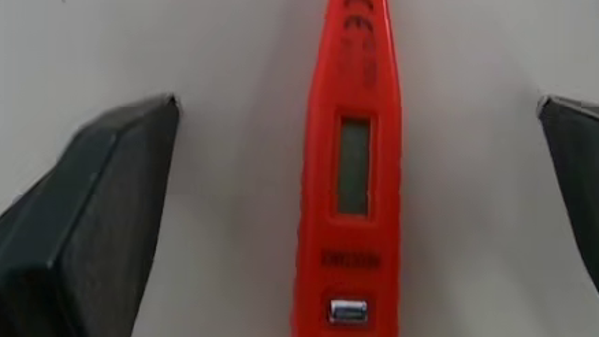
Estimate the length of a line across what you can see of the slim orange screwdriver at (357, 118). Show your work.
Actual size ~ 1.6 cm
Endpoints: (308, 116), (399, 121)
Size in pixels = sqrt((399 - 308)**2 + (121 - 116)**2) = 91 px
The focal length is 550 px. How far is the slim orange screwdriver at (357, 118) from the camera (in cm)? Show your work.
Distance from the camera = focal length * actual size / size in pixels = 550 * 1.6 / 91 = 9.7 cm
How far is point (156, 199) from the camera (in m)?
0.090
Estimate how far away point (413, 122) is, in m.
0.101
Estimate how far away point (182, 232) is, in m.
0.093
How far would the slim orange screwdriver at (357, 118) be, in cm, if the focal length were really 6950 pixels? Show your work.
Distance from the camera = focal length * actual size / size in pixels = 6950 * 1.6 / 91 = 122.2 cm
